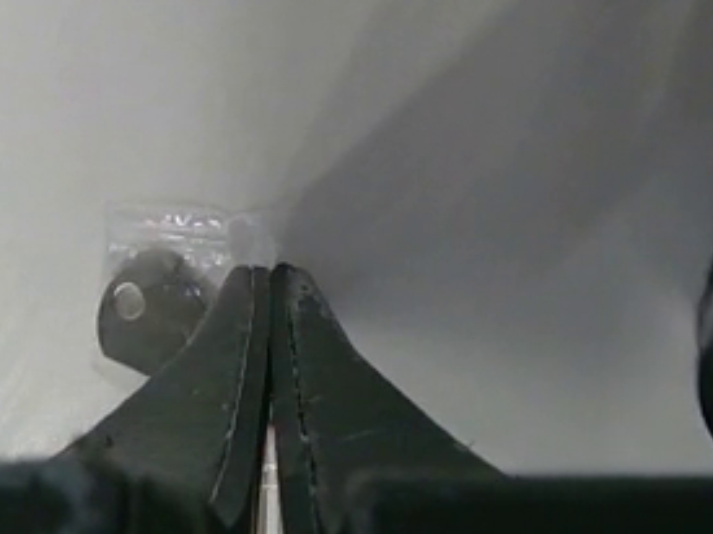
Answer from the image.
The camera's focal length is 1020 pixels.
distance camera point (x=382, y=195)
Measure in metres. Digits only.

0.143

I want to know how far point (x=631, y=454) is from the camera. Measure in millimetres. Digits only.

141

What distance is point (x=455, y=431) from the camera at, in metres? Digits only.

0.148

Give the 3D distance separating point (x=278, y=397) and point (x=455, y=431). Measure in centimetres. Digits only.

5.6

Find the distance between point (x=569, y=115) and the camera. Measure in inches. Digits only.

5.2

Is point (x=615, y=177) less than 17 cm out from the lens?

yes

